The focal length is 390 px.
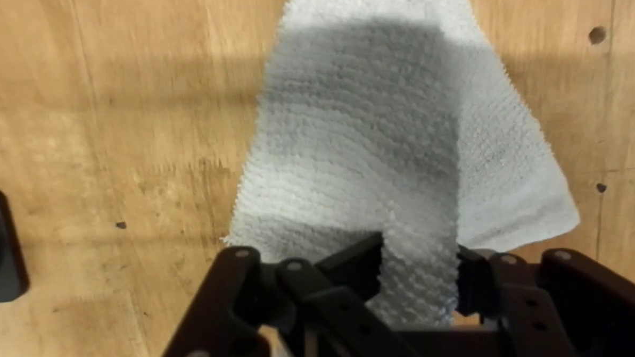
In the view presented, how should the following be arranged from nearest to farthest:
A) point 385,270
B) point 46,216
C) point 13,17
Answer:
point 385,270, point 13,17, point 46,216

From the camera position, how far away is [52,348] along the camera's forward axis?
0.920ft

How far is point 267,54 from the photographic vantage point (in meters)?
0.231

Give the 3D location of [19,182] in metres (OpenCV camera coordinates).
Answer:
(-0.190, 0.002, 0.253)

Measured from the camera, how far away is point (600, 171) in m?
0.241

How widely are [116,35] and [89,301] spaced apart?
0.178m

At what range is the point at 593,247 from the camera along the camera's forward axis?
251mm

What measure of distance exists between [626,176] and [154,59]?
297 millimetres

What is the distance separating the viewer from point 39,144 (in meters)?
0.247

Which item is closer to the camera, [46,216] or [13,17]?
[13,17]

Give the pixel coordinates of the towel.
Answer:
(353,125)

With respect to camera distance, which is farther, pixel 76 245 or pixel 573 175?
pixel 76 245

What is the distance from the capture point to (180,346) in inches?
3.22

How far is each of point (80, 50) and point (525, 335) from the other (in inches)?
10.30

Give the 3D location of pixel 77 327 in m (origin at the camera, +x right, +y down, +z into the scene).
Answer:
(-0.169, 0.105, 0.276)

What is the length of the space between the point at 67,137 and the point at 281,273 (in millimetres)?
205

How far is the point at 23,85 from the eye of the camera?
0.782 feet

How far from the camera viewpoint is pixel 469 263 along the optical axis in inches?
4.94
